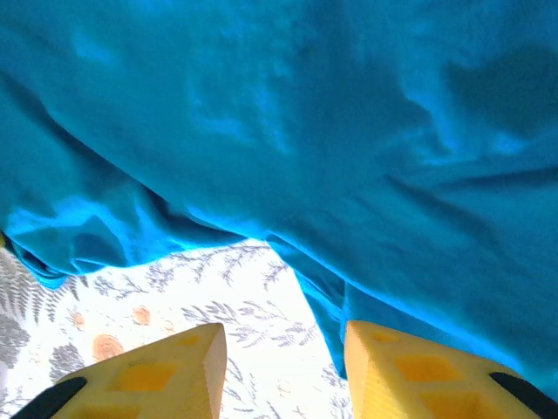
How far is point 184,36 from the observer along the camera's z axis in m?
0.21

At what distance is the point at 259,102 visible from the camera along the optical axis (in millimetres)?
205

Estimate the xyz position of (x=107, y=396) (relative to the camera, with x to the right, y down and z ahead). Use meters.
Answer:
(-0.030, 0.033, 0.059)

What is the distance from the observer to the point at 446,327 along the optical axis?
17.6 centimetres

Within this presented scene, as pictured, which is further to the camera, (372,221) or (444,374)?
(372,221)

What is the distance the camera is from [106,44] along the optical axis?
0.23 meters

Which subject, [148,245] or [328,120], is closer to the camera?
[328,120]

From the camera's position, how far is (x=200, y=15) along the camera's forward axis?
20.6cm

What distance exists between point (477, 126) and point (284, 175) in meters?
0.10

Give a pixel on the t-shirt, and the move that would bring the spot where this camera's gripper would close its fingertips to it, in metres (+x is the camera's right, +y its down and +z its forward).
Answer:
(288, 131), offset (0.003, -0.081, 0.108)

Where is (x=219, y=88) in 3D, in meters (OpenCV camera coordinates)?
(-0.038, -0.074, 0.210)

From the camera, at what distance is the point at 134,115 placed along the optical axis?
0.23m

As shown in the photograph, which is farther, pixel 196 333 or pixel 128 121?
pixel 128 121

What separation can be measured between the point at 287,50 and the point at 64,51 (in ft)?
0.55

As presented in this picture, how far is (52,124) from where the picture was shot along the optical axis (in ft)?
0.82

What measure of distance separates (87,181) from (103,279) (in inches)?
3.51

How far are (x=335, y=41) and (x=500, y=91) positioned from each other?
8.8 centimetres

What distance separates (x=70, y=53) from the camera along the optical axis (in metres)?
0.24
